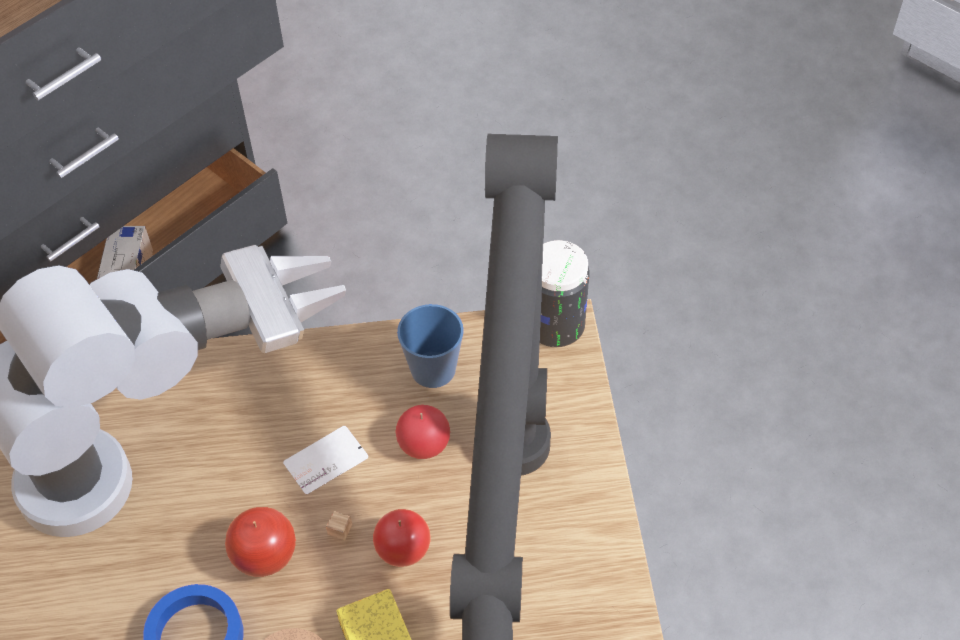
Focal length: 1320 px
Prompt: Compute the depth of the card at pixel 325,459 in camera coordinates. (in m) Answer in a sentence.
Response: The depth is 1.54 m.

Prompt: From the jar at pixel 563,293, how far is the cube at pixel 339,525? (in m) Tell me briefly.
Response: Just about 0.37 m.

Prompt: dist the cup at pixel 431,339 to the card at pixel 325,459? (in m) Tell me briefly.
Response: About 0.20 m apart.

